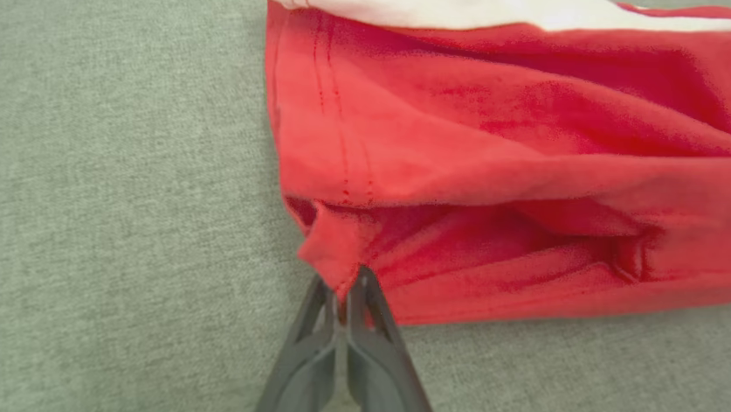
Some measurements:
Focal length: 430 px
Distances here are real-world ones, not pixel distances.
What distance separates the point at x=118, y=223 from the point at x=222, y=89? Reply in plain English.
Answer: About 5.8 cm, straight-line.
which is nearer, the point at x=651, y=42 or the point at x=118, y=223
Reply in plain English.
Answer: The point at x=118, y=223 is nearer.
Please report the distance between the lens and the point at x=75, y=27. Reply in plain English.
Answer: Close to 15.7 cm.
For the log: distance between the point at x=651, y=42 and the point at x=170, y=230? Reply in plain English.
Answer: Estimated: 16.3 cm.
